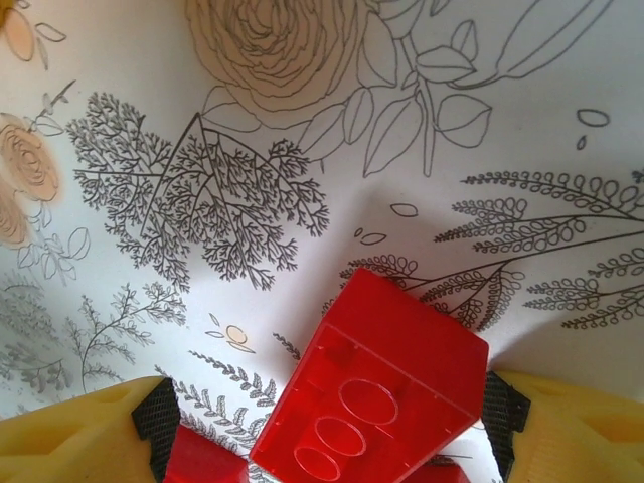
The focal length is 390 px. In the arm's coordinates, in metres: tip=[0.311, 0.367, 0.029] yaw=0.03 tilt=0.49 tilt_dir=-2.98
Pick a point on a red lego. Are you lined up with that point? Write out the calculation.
Red lego: at (381, 386)
Going straight down, the gripper lands at: (329, 390)
Gap right in the image: about 0.014 m
Gap up in the image: about 0.016 m
Image right, in the arm's axes = (cos(yaw), sin(yaw)) = (cos(0.03), sin(0.03)) = (1.000, 0.030)
Image up, in the arm's axes = (-sin(yaw), cos(yaw)) = (-0.030, 1.000)
Move = gap right * image right + gap up * image up = 0.014 * (1.000, 0.030) + 0.016 * (-0.030, 1.000) = (0.014, 0.016) m
New position = tip + move = (0.311, 0.367) + (0.014, 0.016) = (0.325, 0.383) m
Distance to move = sqrt(0.014^2 + 0.016^2) = 0.021 m
Lined up (within 0.02 m)? 0.021 >= 0.02, so no
